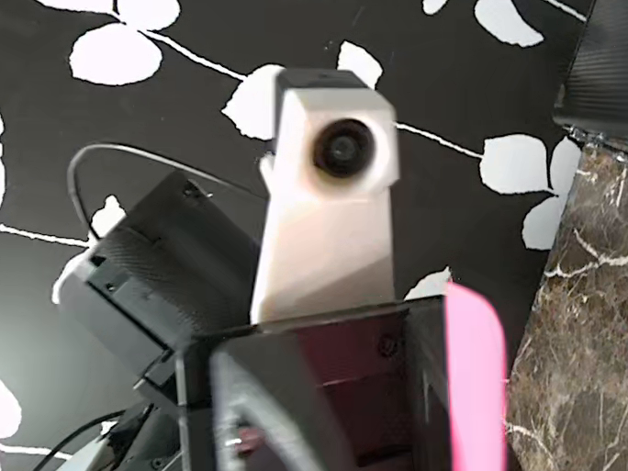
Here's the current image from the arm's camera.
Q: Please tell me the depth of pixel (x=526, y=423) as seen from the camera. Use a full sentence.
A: The camera is separated from pixel (x=526, y=423) by 24.2 in.
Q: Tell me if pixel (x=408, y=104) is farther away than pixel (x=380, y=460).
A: yes
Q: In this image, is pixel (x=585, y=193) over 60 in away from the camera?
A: no
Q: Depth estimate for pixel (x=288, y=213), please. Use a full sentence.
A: From the look of it, pixel (x=288, y=213) is 7.4 in from the camera.
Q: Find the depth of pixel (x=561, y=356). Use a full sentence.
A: From the look of it, pixel (x=561, y=356) is 22.7 in from the camera.
